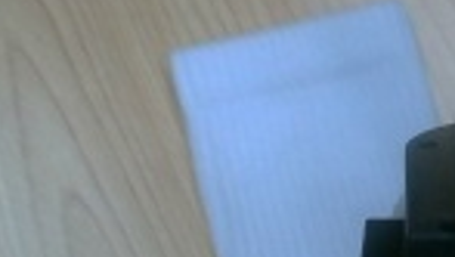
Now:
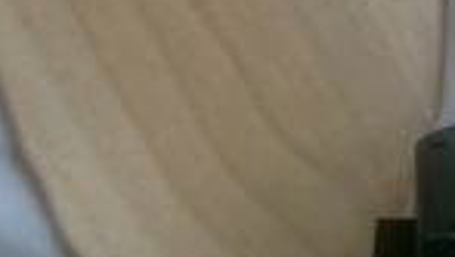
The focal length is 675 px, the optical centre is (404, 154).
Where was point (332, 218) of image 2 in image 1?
out of view
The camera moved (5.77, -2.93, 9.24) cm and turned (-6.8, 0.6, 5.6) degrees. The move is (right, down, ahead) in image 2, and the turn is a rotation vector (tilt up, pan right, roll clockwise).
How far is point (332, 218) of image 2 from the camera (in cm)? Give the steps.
Match in image 1: out of view, so can't triangulate
Estimated depth ≈ 11.1 cm
